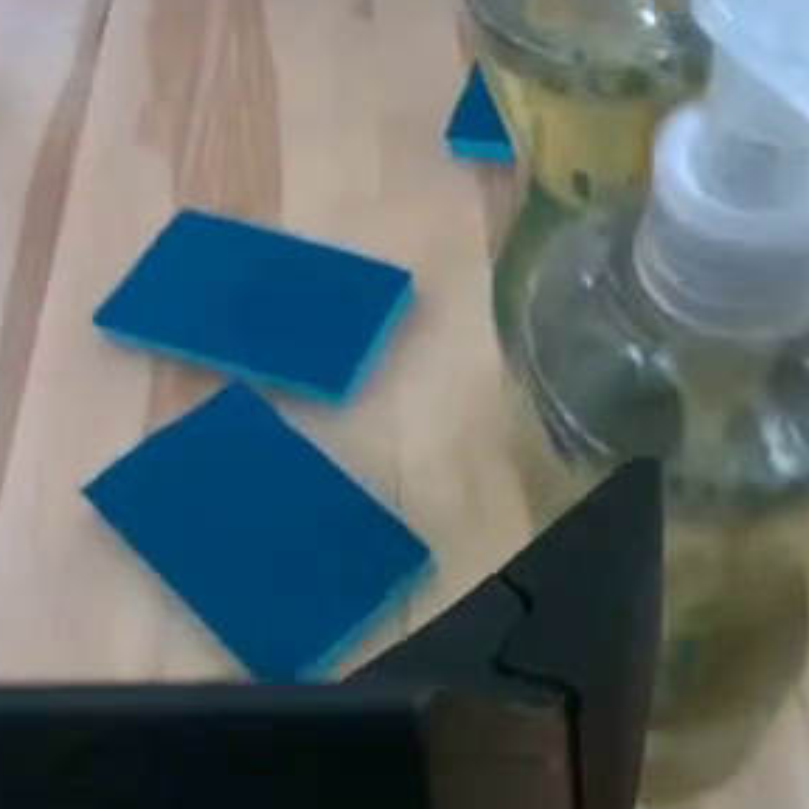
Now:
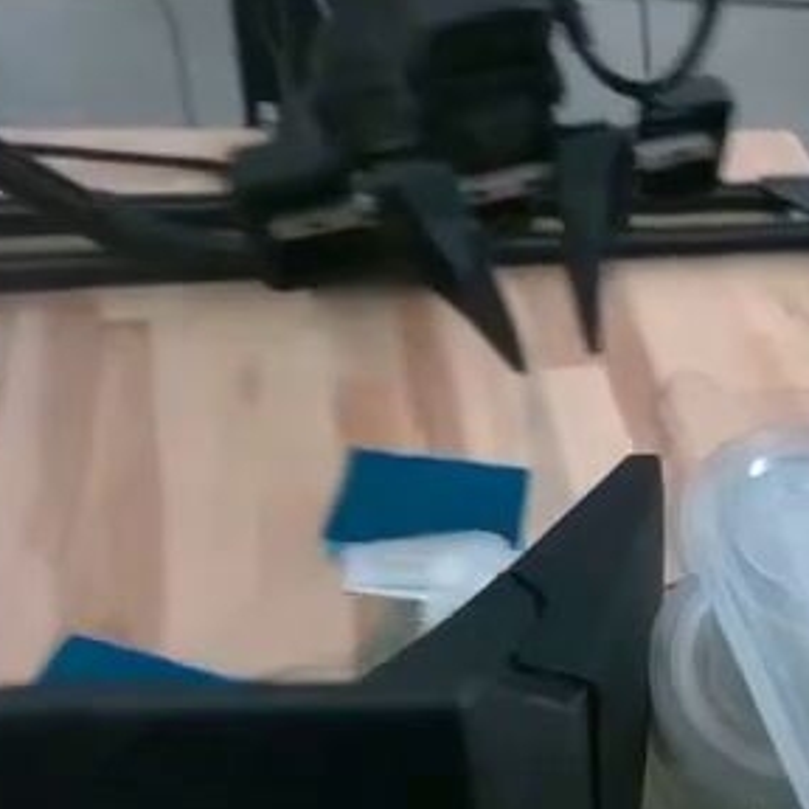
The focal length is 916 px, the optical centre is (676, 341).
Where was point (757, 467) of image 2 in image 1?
moved
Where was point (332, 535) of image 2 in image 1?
[456, 134]
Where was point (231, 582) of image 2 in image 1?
[353, 178]
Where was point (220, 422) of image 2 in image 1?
[334, 38]
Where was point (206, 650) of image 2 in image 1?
[329, 237]
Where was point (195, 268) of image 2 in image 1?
out of view
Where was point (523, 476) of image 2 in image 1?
hidden
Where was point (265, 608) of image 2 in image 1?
[390, 201]
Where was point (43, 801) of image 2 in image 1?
on the gripper
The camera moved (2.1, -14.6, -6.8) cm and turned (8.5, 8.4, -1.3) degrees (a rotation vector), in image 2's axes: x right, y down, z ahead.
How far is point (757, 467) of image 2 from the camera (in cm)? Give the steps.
Same point in image 1: it moved, so can't triangulate
Depth by eye ≈ 8.7 cm
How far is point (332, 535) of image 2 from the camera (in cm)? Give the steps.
Same point in image 1: (456, 134)
Lens distortion: small
Corrected for the turn = (456, 134) rotated by (-8.5, -8.4, 1.3) degrees = (318, 261)
Parallax in y = 261 - 535 = -274 px
Pixels from centre = 261 - 341 = -80 px
Depth = (focal length × move down - pixels from centre × move ahead) / parallax = (916 × (-14.6) - (-80) × (-6.8)) / (-274) = (-13373.6 - 544) / (-274) = -13917.6 / (-274) = 50.8 cm
